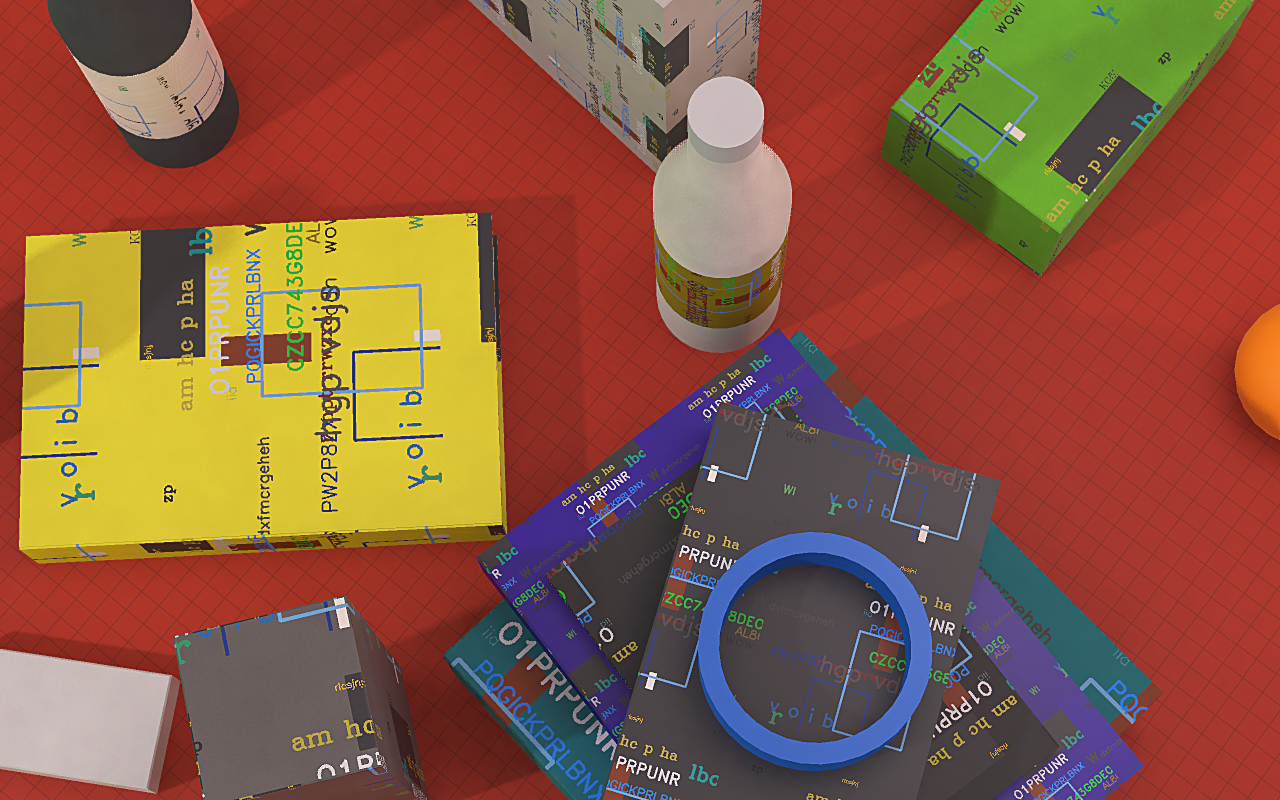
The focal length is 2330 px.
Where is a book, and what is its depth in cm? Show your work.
Location: (262, 389)
Edge pixels: (22, 400), (501, 375)
Size in pixels = √((501 − 22)² + (400 − 375)²) = 480 px
Real size ≈ 22.5 cm
Distance from the camera = focal length × real size ÷ size in pixels = 2330 × 22.5 ÷ 480 = 109.2 cm
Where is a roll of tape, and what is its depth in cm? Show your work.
Location: (847, 561)
Edge pixels: (815, 532), (815, 770)
Size in pixels = 770 − 532 = 238 px
Real size ≈ 9.5 cm
Distance from the camera = focal length × real size ÷ size in pixels = 2330 × 9.5 ÷ 238 = 93.0 cm
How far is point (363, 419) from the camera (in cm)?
108.7
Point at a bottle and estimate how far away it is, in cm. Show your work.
Location: (721, 222)
Edge pixels: (653, 215), (789, 215)
Size in pixels = 789 − 653 = 136 px
Real size ≈ 5.8 cm
Distance from the camera = focal length × real size ÷ size in pixels = 2330 × 5.8 ÷ 136 = 99.4 cm
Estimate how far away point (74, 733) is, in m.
1.06
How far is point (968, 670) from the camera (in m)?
0.97
